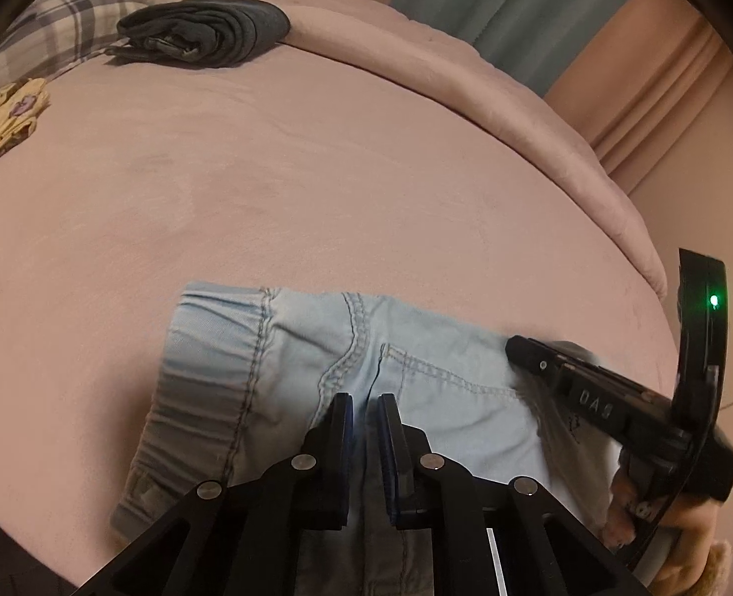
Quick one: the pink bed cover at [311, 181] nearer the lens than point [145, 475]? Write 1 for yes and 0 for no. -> 0
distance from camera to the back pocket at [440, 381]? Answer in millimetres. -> 148 millimetres
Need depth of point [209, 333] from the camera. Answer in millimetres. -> 111 millimetres
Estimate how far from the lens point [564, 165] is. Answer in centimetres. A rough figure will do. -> 50 centimetres
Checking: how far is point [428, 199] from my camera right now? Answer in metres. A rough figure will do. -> 0.26 metres
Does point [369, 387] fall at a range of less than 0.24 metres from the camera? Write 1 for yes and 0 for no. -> 1
